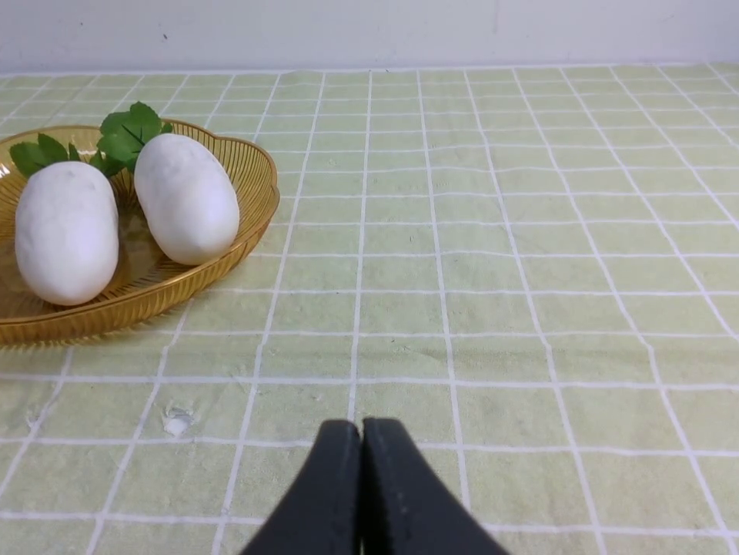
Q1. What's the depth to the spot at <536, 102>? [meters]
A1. 0.669 meters

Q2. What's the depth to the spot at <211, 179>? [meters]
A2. 0.417 meters

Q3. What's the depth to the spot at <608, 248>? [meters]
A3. 0.453 meters

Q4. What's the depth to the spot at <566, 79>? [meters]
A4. 0.720 meters

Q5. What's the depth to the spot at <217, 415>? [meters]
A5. 0.333 meters

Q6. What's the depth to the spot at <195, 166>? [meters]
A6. 0.423 meters

